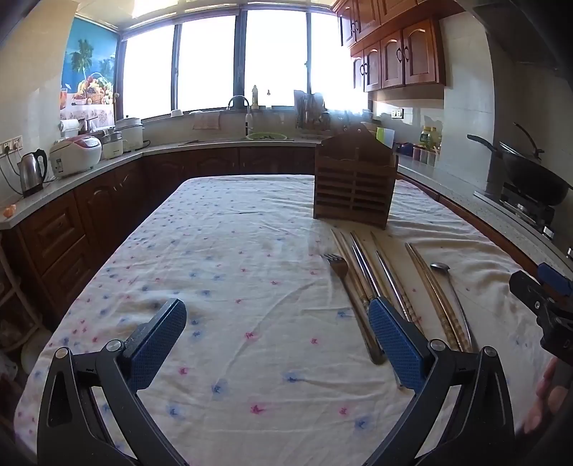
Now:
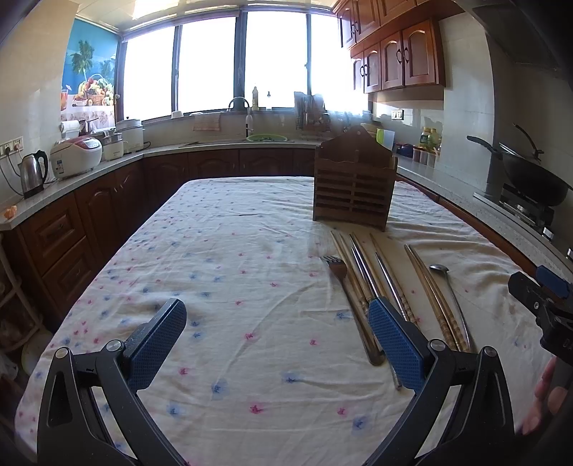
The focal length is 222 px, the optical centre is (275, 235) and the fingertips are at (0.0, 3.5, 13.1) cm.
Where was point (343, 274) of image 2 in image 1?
[344, 273]
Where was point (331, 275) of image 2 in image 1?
[332, 273]
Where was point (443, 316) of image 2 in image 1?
[444, 314]
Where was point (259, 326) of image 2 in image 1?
[259, 325]
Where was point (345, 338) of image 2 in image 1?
[347, 337]
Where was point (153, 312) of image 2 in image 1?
[153, 310]
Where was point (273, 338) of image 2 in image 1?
[274, 338]
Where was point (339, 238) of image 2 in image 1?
[339, 237]
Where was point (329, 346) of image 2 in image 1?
[330, 345]
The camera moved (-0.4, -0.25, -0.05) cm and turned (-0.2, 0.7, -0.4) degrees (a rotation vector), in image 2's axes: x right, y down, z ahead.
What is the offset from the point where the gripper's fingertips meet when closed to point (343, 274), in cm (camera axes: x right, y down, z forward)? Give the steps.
Match in image 1: (344, 273)
Lens distortion: small
Without the rotation = (344, 273) rotated by (0.2, -0.7, 0.4) degrees = (341, 273)
Shift in x = 341 − 343 = -2 px, too small to triangulate
Estimated depth ≈ 26.4 cm
Right of the camera ≈ 8.4 cm
Down from the camera ≈ 4.9 cm
Offset = (right, down, depth) − fingertips = (8.4, 4.9, 26.4) − (0.0, 3.5, 13.1) = (8.4, 1.4, 13.3) cm
Would the fingertips close on that exact spot? no
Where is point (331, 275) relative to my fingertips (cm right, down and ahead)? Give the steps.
Match in image 1: (332, 273)
Lens distortion: small
Without the rotation = (332, 273) rotated by (0.2, -0.7, 0.4) degrees = (329, 272)
Shift in y = 272 − 275 = -3 px, too small to triangulate
Estimated depth ≈ 26.4 cm
Right of the camera ≈ 6.8 cm
Down from the camera ≈ 4.9 cm
Offset = (right, down, depth) − fingertips = (6.8, 4.9, 26.4) − (0.0, 3.5, 13.1) = (6.8, 1.4, 13.3) cm
Would the fingertips close on that exact spot? no
